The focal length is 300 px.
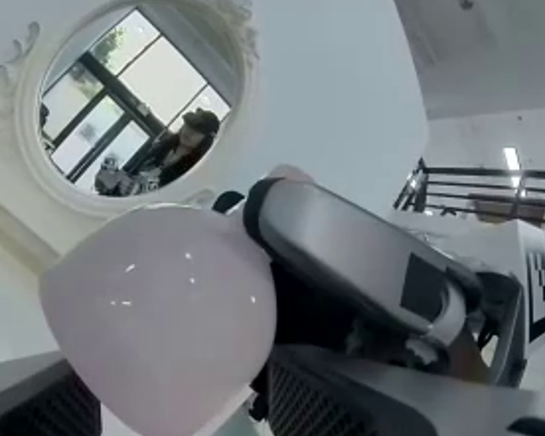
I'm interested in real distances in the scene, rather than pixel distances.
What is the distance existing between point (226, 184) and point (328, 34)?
0.596 metres

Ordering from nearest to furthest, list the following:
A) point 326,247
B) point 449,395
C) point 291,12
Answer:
point 449,395 → point 326,247 → point 291,12

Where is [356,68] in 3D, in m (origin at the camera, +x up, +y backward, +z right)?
(0.498, -0.952, 0.299)

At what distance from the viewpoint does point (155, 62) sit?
657 millimetres

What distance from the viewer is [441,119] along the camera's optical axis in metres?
4.420

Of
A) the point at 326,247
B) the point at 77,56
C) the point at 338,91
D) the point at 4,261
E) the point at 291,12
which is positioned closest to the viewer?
the point at 326,247

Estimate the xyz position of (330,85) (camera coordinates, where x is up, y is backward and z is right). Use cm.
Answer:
(40.9, -89.7, 19.3)

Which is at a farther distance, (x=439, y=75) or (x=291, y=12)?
(x=439, y=75)

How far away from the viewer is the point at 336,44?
89.1 cm

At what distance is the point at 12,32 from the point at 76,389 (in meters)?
0.777

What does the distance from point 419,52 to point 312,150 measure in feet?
14.390

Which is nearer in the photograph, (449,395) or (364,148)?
(449,395)

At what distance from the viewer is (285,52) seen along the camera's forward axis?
2.579 feet

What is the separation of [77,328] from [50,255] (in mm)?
582

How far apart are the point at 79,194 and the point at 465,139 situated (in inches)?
202.41

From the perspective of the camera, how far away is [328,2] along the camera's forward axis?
85.6cm

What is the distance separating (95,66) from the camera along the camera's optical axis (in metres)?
0.579

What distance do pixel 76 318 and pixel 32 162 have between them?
65.1 cm

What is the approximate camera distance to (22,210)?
19.85 inches

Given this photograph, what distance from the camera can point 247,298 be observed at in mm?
83

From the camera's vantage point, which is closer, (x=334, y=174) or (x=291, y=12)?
(x=291, y=12)

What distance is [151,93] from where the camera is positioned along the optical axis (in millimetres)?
670

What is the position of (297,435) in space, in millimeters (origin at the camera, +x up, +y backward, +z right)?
(-70, -87, 11)
